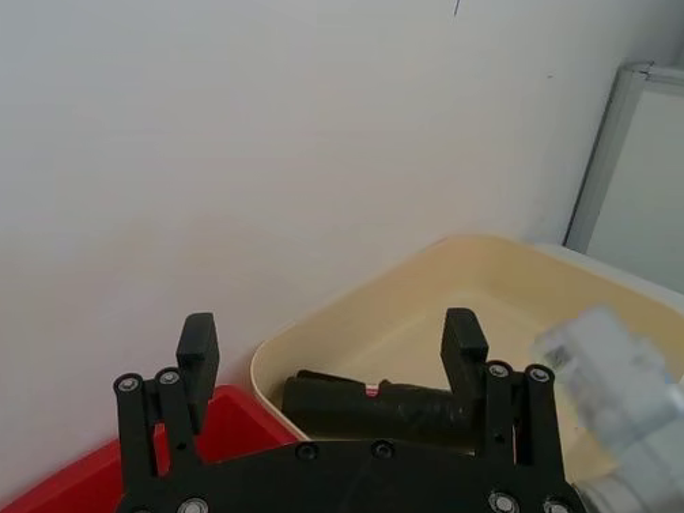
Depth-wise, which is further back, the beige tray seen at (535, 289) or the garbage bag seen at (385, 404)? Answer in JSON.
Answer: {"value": "beige tray"}
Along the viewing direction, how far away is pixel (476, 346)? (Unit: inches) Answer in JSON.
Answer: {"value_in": 6.2}
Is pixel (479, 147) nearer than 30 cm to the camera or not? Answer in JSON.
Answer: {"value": false}
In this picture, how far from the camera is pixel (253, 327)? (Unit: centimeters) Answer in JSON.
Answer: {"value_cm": 39.5}
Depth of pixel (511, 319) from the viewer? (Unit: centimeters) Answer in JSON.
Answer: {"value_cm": 57.4}
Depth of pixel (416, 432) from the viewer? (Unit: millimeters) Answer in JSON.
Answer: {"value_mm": 385}
